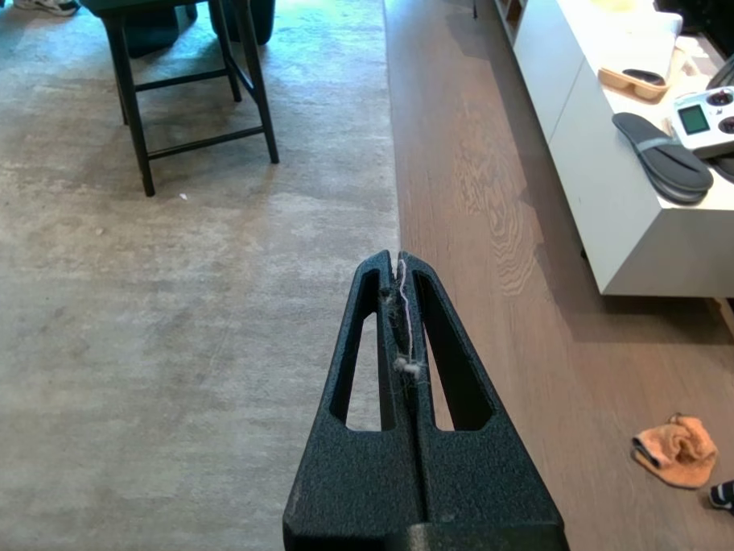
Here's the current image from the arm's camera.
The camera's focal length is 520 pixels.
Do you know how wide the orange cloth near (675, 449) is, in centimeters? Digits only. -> 14.4
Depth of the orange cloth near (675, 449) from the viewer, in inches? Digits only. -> 44.2
